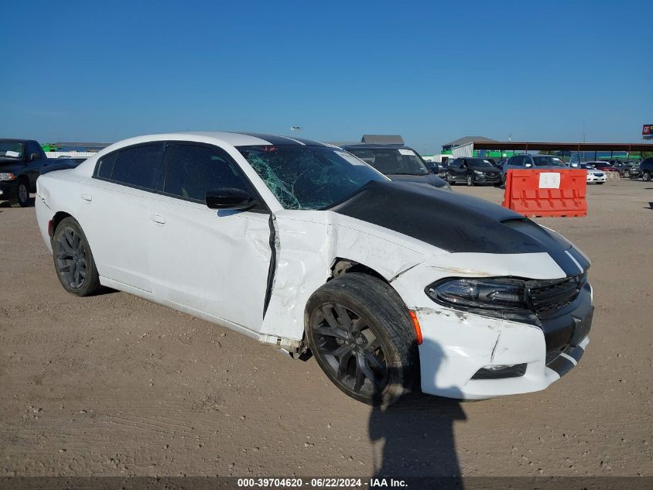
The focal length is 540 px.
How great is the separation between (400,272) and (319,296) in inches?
20.2

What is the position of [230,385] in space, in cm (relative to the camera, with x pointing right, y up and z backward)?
(-61, -90, -348)

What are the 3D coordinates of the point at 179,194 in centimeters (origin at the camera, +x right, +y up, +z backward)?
(-109, 37, -404)

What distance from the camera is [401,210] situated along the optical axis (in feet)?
10.7

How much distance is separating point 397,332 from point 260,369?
1.25 m

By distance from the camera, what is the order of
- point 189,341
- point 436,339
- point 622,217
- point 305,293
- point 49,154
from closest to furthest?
point 436,339 < point 305,293 < point 189,341 < point 622,217 < point 49,154

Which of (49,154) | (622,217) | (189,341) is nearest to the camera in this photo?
(189,341)

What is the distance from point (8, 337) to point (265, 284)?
88.5 inches

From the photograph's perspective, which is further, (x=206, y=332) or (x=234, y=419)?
(x=206, y=332)

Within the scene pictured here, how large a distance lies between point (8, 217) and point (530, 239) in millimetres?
11689

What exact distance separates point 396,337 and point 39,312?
11.4 feet

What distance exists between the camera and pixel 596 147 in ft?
230

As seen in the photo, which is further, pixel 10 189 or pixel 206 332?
pixel 10 189

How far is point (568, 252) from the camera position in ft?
10.9

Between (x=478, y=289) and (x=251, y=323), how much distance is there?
1.50m

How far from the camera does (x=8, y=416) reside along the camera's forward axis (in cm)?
303

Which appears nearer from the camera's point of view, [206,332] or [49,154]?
[206,332]

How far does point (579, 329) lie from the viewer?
3077 millimetres

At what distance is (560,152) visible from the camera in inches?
2705

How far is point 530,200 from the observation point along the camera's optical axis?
520 inches

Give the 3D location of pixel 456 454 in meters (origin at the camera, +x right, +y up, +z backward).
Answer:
(0.66, -1.06, -2.76)

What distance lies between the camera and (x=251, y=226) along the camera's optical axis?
3515 millimetres

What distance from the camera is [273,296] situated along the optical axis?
341cm
